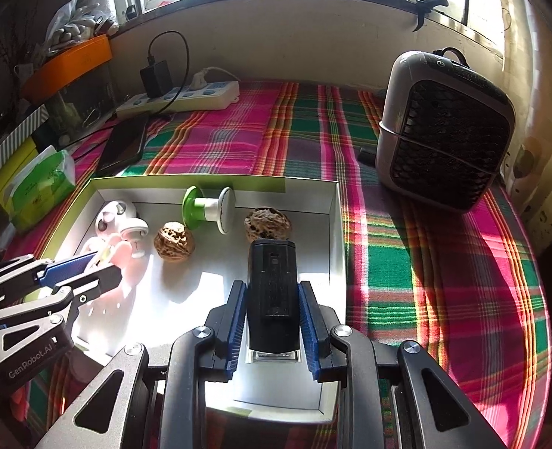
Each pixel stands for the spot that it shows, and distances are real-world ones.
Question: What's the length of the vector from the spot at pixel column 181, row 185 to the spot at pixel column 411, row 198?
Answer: Roughly 8.2 in

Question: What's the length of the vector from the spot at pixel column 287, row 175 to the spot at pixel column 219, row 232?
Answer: Roughly 3.4 in

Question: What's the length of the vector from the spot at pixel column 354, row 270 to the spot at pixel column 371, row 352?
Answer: Roughly 3.6 in

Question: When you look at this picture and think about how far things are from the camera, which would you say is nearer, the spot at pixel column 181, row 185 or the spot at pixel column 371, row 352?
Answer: The spot at pixel column 371, row 352

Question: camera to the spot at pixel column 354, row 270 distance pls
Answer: Roughly 6.0 in

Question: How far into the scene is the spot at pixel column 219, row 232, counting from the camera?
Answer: Roughly 6.8 in

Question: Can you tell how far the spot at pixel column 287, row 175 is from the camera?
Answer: Roughly 8.4 in

